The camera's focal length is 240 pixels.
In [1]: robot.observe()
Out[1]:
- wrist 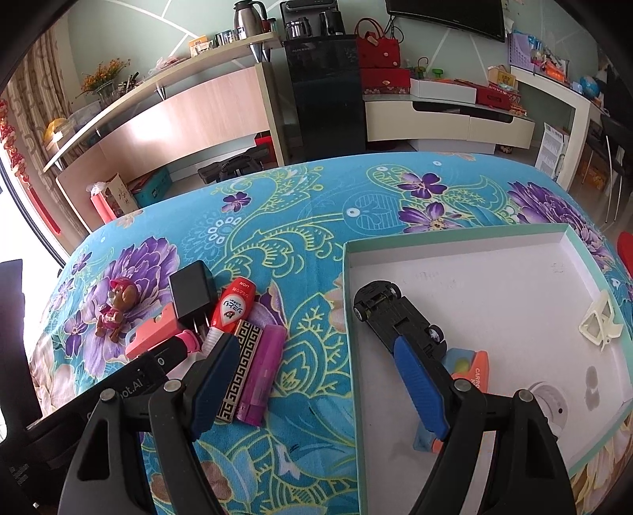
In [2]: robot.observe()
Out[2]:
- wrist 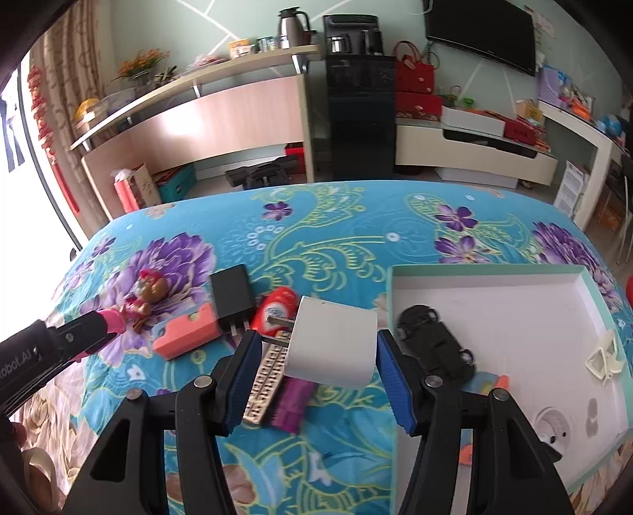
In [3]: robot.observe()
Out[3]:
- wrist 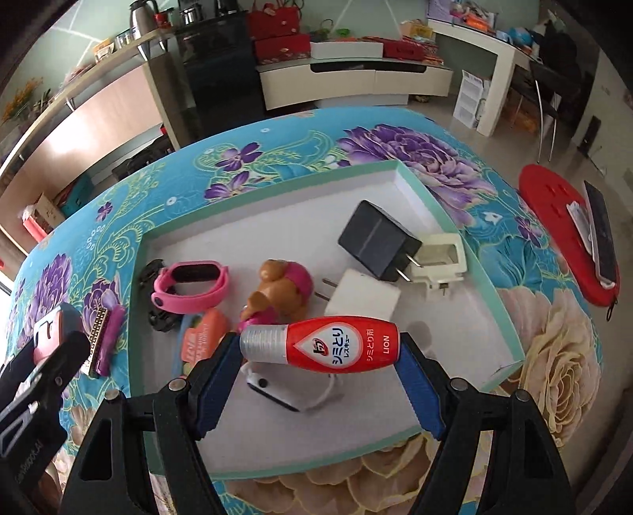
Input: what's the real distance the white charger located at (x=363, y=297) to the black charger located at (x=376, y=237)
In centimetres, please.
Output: 4cm
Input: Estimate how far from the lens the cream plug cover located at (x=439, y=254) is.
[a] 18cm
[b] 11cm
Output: [a] 18cm
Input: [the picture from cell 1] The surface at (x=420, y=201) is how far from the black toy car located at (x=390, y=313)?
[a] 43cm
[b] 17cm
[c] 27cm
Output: [b] 17cm
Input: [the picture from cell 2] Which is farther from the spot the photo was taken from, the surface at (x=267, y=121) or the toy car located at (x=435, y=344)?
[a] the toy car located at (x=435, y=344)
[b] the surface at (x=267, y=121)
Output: [b] the surface at (x=267, y=121)
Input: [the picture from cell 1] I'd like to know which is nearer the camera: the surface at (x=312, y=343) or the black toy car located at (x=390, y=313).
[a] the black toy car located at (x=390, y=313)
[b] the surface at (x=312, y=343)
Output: [a] the black toy car located at (x=390, y=313)
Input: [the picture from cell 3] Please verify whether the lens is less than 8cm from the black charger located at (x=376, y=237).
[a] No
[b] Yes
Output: [a] No
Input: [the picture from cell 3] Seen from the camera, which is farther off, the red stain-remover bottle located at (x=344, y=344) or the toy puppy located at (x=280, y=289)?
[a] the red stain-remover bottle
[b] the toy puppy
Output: [b] the toy puppy
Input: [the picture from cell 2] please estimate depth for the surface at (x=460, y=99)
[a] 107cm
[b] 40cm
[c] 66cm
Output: [a] 107cm
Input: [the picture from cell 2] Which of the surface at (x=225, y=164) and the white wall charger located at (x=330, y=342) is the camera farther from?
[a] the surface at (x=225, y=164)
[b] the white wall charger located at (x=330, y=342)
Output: [a] the surface at (x=225, y=164)
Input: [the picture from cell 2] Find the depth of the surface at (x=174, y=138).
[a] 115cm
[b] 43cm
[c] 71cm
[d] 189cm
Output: [a] 115cm
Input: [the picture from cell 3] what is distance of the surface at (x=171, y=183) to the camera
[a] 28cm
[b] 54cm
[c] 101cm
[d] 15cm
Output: [a] 28cm
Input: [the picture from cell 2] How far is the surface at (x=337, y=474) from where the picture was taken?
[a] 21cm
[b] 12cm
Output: [b] 12cm
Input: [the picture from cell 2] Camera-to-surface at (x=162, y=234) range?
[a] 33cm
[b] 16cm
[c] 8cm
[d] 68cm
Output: [a] 33cm
